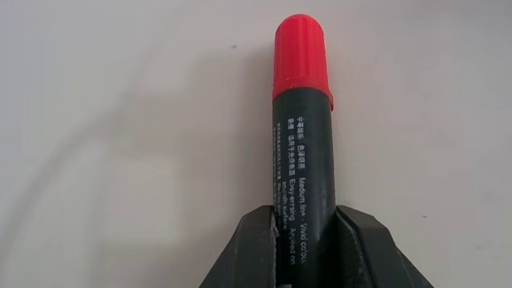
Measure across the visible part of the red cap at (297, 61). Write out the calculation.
Actual size: about 1.6 cm
Edge pixels: (275, 61), (325, 61)
Apparent size = 325 - 275 = 50 px
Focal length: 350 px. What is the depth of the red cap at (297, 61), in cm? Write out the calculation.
Distance from the camera = focal length * actual size / apparent size = 350 * 1.6 / 50 = 11.2 cm
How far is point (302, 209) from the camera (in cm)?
8.9
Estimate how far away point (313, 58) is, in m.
0.10
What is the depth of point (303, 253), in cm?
8.5
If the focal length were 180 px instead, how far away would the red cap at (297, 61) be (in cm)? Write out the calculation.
Distance from the camera = focal length * actual size / apparent size = 180 * 1.6 / 50 = 5.8 cm
